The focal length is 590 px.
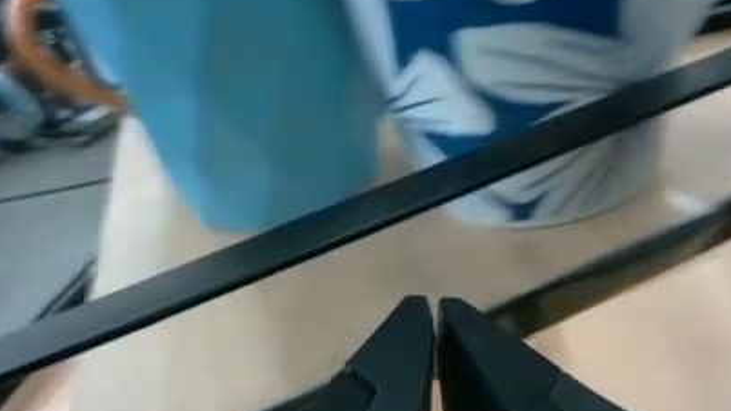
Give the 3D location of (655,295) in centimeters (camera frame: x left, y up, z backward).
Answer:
(-13.4, -4.2, -26.8)

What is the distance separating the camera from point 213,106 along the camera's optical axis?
0.629 feet

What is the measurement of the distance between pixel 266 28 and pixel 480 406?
139 millimetres

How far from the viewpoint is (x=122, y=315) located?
0.386 feet

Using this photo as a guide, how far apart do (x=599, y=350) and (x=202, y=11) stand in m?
0.206

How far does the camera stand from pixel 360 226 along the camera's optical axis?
13.0cm

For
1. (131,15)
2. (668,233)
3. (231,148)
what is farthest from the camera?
(231,148)

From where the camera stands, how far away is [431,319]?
0.094m

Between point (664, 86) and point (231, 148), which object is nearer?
point (664, 86)

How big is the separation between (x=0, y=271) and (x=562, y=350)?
2.482m

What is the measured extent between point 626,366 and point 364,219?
167 millimetres

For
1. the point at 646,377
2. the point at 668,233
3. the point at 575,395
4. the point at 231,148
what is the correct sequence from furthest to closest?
the point at 646,377, the point at 231,148, the point at 668,233, the point at 575,395

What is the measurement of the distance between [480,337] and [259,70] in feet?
0.424

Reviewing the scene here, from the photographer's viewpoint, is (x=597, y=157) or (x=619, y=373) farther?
(x=619, y=373)

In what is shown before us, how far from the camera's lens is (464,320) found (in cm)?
9.2

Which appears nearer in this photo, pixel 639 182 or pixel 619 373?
pixel 639 182

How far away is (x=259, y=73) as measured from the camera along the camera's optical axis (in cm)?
18.7

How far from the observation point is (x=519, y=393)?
0.067 metres

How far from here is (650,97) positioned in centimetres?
13.7

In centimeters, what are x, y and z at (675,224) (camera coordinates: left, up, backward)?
(-7.4, -0.5, -13.7)

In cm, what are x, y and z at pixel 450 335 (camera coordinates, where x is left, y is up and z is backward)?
(-1.3, -2.0, -8.9)

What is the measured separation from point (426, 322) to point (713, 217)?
0.288 feet

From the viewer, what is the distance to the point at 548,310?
13.7cm
